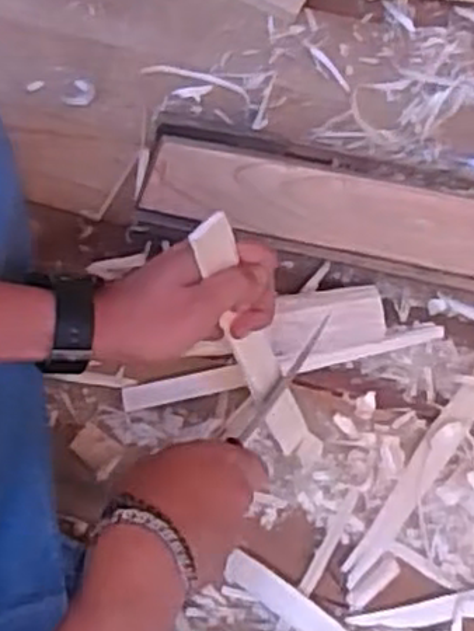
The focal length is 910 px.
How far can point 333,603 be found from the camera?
2.216 feet

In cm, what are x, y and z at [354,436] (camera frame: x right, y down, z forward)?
(8.4, 8.7, 70.6)

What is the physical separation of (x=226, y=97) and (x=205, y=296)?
0.336 m

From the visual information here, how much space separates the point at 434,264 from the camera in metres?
0.726

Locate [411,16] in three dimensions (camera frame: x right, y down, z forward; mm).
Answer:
(160, -278, 845)

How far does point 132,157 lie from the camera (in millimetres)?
763

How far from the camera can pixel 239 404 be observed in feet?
2.305

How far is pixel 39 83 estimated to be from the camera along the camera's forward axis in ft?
2.557

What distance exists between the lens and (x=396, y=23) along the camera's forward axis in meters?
0.837

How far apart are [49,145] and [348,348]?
299 mm

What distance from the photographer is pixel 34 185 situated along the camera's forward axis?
2.442 feet

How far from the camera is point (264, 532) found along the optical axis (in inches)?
26.91

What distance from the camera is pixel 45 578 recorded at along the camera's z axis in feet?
1.782

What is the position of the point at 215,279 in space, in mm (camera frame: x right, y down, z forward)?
(-13, -21, 517)

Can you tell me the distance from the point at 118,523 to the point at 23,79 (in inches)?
17.89
